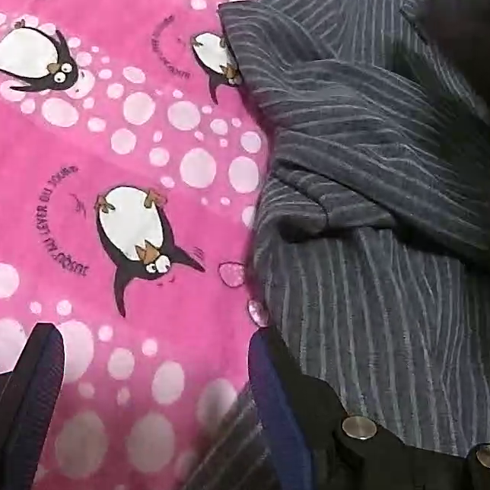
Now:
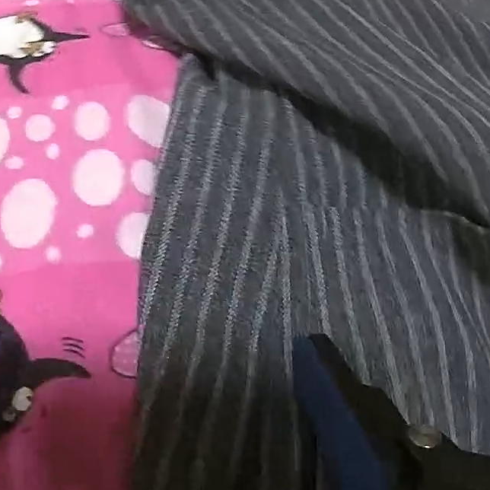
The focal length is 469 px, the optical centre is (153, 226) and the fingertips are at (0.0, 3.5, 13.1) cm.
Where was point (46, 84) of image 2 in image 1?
[145, 313]
